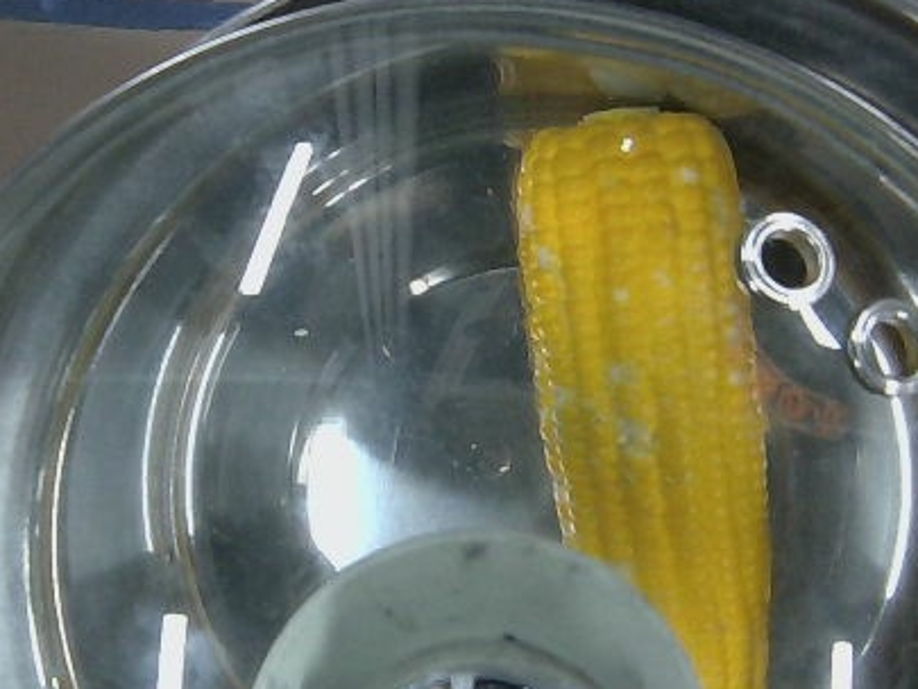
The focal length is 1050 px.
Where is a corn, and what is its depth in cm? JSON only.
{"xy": [638, 322], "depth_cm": 22.2}
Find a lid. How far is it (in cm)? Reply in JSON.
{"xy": [221, 356], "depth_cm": 25.3}
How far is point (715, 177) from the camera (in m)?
0.221
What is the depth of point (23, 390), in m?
0.209
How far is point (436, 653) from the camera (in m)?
0.143
